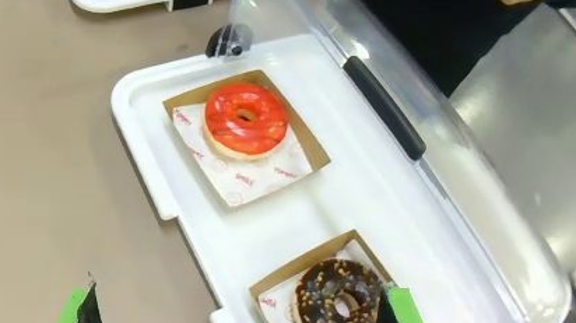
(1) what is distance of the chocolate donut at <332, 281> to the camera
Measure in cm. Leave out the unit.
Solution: 44.5
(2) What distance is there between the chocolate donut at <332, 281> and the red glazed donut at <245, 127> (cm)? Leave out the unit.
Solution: 18.0
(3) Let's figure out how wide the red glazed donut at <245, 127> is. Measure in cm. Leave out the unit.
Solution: 8.6
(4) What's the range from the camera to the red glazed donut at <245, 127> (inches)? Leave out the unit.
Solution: 20.5
